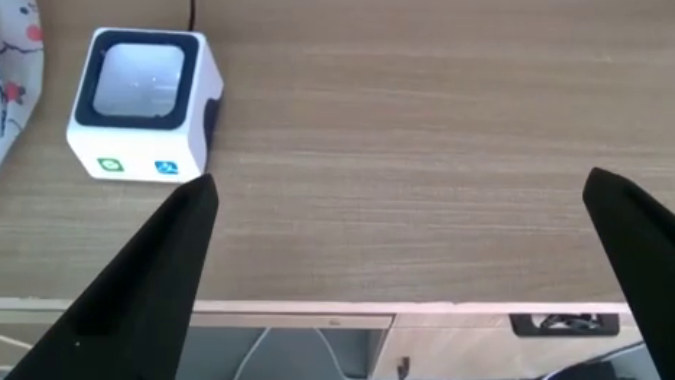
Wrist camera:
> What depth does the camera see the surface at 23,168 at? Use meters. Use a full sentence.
In this image, the depth of the surface at 23,168 is roughly 0.419 m.
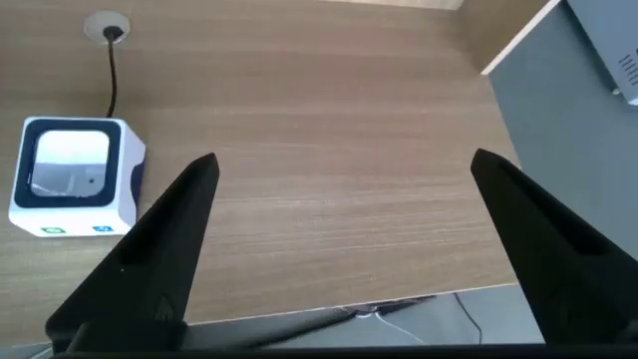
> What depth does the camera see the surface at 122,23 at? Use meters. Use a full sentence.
In this image, the depth of the surface at 122,23 is roughly 0.466 m.
